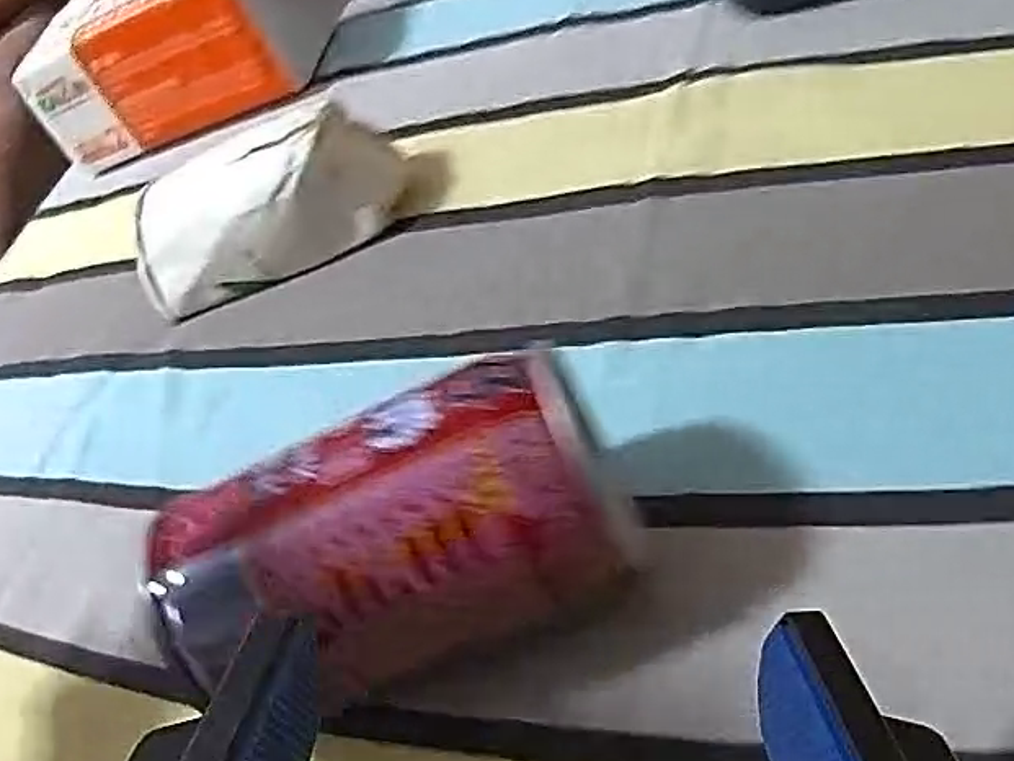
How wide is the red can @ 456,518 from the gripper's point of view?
4.4 centimetres
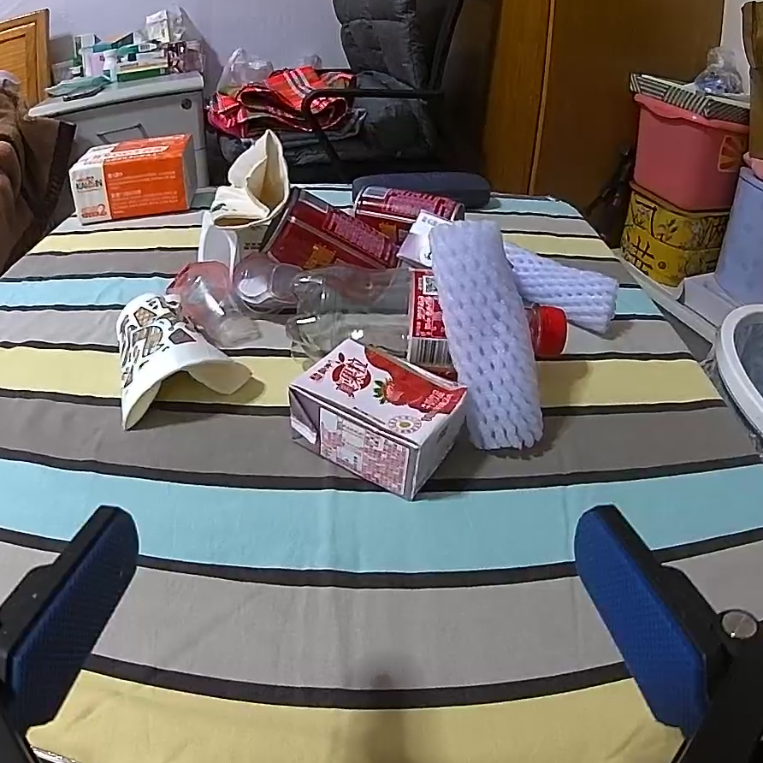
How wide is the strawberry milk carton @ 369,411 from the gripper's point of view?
7.6 centimetres
